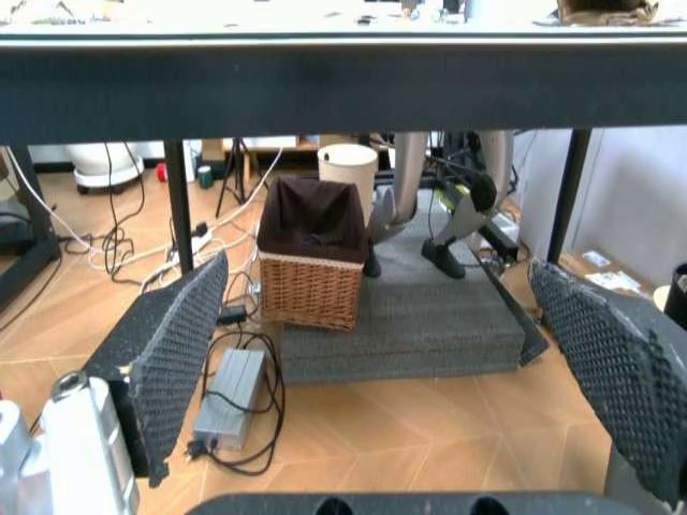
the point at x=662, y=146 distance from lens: 1066 millimetres
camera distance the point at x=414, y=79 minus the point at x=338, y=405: -822 millimetres
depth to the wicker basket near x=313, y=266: 996 millimetres
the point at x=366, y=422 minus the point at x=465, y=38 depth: 785 millimetres
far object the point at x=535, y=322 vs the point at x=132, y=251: the point at x=132, y=251
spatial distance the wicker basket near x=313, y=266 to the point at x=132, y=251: 1157 millimetres
